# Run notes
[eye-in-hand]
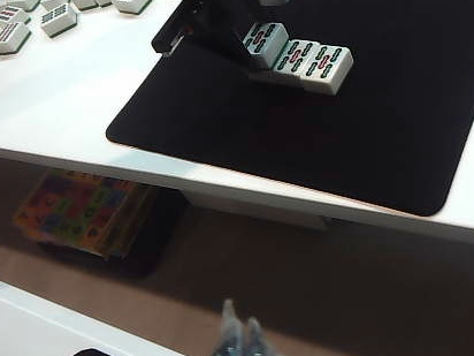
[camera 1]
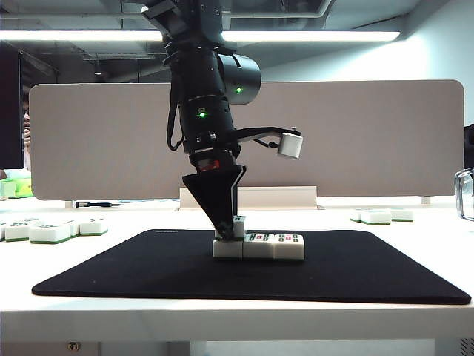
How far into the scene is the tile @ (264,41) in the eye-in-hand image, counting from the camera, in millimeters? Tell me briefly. The camera is 488 mm from the tile @ (264,41) in the eye-in-hand image.
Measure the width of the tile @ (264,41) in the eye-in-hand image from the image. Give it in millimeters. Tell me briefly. Just about 36 mm.
